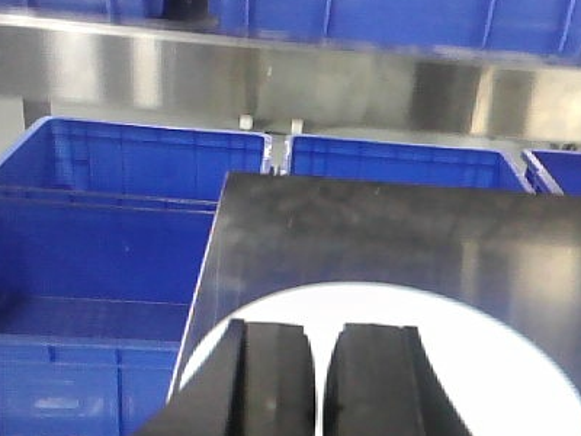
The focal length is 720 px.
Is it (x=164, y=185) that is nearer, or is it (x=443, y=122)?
(x=443, y=122)

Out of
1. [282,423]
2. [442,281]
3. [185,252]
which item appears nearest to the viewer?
[282,423]

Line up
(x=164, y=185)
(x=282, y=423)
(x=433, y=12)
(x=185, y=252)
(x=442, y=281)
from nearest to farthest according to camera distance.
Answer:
1. (x=282, y=423)
2. (x=442, y=281)
3. (x=433, y=12)
4. (x=185, y=252)
5. (x=164, y=185)

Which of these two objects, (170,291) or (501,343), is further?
(170,291)

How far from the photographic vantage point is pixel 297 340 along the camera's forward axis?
11.1cm

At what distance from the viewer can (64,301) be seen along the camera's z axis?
1.12 metres

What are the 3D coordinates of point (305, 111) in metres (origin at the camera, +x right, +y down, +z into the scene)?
(0.012, -0.084, 0.565)

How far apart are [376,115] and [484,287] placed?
0.17 meters

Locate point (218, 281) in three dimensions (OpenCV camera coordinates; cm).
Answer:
(-4.4, 3.9, 44.4)

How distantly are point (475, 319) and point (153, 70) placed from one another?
31.2 cm

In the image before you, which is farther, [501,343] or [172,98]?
[172,98]

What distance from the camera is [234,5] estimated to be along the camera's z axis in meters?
0.61

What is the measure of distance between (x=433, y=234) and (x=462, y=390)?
0.16 metres

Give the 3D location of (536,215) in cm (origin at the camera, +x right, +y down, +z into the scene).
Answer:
(19.1, -0.2, 55.4)

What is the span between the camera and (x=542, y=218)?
1.805 ft

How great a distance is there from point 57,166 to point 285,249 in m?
1.02

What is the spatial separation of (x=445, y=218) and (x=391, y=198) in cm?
4.7

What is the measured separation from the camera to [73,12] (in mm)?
584

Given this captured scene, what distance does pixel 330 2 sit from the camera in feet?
1.98

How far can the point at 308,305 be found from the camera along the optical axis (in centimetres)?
39.8

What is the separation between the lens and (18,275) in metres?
1.11

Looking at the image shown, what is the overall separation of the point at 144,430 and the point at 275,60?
1.596 feet

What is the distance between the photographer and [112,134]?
4.508 ft
